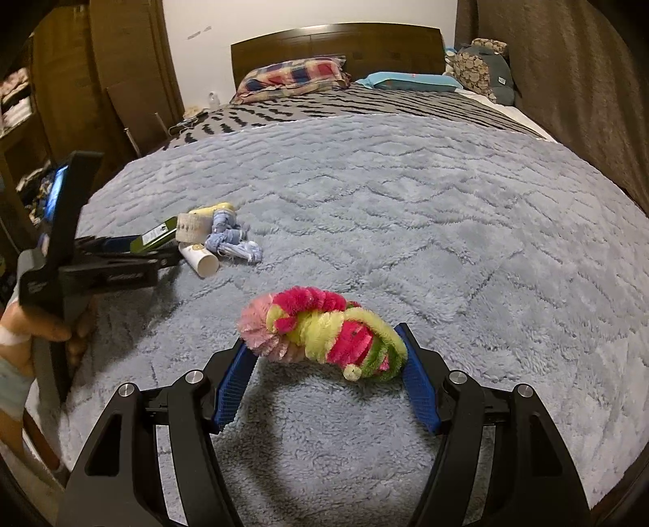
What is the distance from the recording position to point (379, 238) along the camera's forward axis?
18.7cm

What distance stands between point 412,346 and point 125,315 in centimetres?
22.2

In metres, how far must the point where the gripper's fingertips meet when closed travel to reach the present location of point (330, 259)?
0.064

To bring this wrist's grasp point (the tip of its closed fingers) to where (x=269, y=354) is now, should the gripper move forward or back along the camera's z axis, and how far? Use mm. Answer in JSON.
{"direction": "back", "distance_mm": 34}

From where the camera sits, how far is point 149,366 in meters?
0.129

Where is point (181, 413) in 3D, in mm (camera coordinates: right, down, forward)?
(-41, 42, 54)

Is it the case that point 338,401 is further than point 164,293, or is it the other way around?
point 164,293

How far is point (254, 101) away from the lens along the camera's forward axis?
1137mm

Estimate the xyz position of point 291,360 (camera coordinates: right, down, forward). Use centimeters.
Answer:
(-1.4, 3.9, 9.8)

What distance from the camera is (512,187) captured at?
23.4 centimetres

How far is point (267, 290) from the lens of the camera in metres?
0.166

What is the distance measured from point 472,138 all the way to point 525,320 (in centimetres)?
41.3

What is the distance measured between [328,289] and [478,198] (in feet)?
0.606

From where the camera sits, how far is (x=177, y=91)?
138.8 centimetres

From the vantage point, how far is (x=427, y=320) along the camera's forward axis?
12.9 cm

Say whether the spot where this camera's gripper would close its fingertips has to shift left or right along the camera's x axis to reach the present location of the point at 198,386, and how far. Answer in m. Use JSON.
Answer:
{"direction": "left", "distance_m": 0.042}

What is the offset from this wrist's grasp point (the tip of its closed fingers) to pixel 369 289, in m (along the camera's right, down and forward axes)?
(0.027, -0.023, 0.024)

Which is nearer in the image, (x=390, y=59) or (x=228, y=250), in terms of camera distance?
(x=228, y=250)

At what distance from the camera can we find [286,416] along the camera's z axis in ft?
0.337

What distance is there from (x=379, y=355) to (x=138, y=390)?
0.092 m

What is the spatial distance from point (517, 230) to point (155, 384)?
1.009 feet

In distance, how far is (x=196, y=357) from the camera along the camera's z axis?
133 millimetres

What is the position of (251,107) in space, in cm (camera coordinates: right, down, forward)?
(-37.3, -81.6, 105.5)

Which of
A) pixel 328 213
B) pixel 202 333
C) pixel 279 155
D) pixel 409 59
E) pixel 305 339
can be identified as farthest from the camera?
pixel 409 59

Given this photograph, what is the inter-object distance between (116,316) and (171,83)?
2.157 m

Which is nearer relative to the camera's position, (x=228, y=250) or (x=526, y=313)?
(x=526, y=313)

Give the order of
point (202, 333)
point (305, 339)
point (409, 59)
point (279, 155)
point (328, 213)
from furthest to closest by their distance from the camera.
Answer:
1. point (409, 59)
2. point (279, 155)
3. point (328, 213)
4. point (202, 333)
5. point (305, 339)
